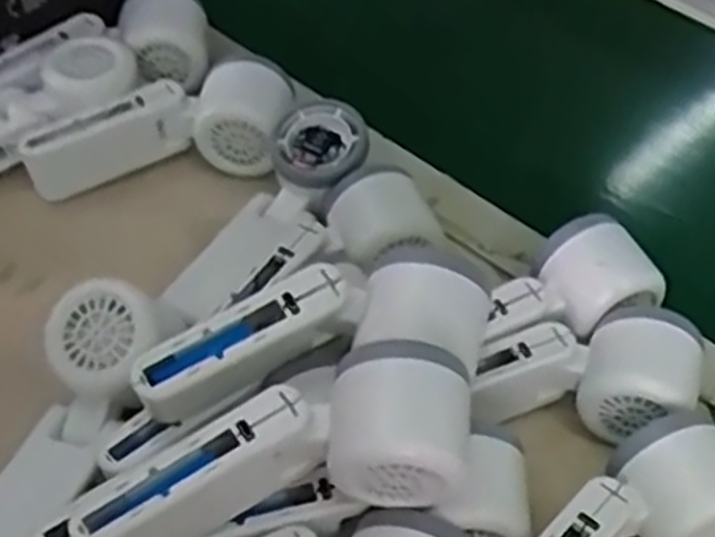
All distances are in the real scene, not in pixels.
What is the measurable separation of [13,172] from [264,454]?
10.90 inches

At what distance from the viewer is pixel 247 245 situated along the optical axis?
0.516 meters

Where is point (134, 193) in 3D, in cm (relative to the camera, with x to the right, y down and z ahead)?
(-13.4, -4.3, 56.8)

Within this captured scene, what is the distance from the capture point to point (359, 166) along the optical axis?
52.3cm

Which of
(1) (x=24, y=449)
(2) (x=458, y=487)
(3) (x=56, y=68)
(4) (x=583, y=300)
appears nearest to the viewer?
(2) (x=458, y=487)

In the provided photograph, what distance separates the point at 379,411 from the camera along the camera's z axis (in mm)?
354

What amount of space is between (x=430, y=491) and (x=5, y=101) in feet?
1.169

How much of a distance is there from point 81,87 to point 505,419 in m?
0.305

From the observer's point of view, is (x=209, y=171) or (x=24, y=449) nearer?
(x=24, y=449)

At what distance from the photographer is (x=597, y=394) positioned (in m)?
0.438

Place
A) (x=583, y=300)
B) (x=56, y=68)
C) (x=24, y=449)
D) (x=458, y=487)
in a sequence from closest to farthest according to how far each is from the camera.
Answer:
(x=458, y=487) → (x=24, y=449) → (x=583, y=300) → (x=56, y=68)

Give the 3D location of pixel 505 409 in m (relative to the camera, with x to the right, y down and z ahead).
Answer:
(0.076, 0.072, 0.451)

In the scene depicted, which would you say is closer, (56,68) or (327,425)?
(327,425)

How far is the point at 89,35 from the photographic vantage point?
1.915 feet

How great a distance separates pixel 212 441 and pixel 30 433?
110 mm

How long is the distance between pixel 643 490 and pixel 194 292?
25.3 centimetres

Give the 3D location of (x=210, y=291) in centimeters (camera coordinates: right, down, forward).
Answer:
(-7.8, 1.4, 49.5)

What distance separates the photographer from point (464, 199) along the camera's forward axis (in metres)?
0.579

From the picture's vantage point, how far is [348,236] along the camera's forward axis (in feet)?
1.628

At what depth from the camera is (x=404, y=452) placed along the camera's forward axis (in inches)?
13.52

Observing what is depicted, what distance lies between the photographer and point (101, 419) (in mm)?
423

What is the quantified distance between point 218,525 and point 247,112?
10.58 inches

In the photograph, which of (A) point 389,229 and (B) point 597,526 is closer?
(B) point 597,526
